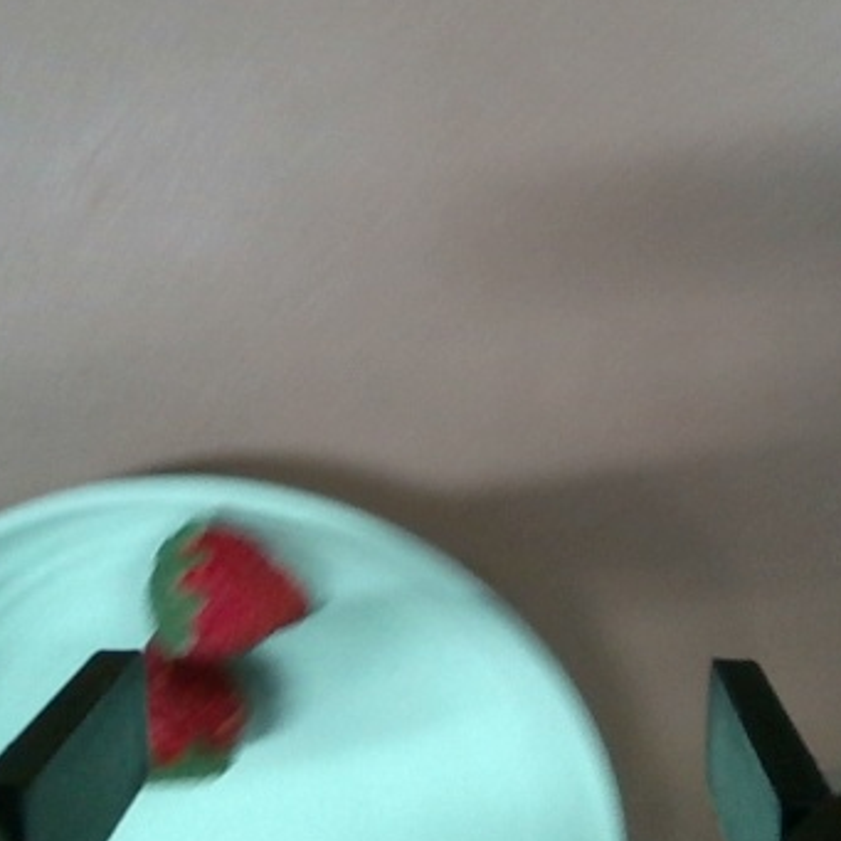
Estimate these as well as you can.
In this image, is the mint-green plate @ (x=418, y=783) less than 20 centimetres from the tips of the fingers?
Yes
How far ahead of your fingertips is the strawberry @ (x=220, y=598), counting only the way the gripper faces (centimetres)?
4.7 centimetres
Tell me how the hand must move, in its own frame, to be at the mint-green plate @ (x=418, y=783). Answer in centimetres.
Left by 0.8 centimetres, down by 5.3 centimetres and forward by 7.1 centimetres
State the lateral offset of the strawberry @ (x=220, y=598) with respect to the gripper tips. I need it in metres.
Left by 0.049 metres
